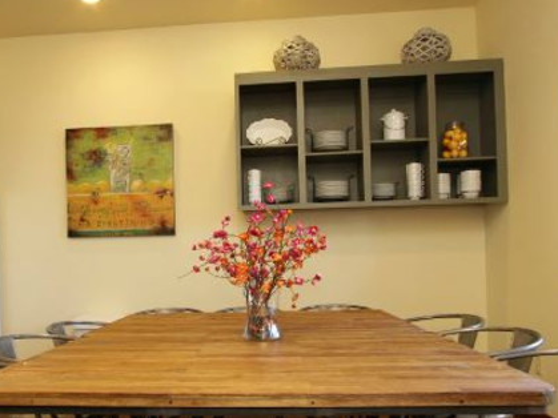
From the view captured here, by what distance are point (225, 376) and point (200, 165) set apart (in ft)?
9.31

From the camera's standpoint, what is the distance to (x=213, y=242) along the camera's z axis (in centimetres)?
374

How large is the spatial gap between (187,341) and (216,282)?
6.73ft

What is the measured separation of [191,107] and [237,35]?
71 centimetres

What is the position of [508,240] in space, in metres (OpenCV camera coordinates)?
(1.64, 0.24, 3.62)

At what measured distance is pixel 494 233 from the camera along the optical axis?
12.5 feet

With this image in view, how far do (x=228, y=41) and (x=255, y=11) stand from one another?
320 mm

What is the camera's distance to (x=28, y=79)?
4050 millimetres

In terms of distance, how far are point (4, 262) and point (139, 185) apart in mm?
1366

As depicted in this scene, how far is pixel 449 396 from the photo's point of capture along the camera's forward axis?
3.80ft

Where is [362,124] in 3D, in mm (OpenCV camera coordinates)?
(597, -608, 3655)

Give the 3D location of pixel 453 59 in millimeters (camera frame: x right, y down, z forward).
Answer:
(1383, -1190, 4130)

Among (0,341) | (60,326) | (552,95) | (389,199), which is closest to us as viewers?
(0,341)

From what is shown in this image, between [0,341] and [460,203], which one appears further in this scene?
[460,203]

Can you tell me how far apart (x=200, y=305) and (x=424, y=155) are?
216cm

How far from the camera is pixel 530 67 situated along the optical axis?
11.1 ft

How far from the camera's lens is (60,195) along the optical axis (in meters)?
3.95

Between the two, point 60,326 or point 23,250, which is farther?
point 23,250

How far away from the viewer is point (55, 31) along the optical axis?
13.3ft

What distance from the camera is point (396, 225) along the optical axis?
3953mm

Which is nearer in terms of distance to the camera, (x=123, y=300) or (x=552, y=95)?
(x=552, y=95)

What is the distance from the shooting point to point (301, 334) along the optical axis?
199cm

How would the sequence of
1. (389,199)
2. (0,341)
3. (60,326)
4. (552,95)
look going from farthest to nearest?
(389,199) > (552,95) > (60,326) > (0,341)
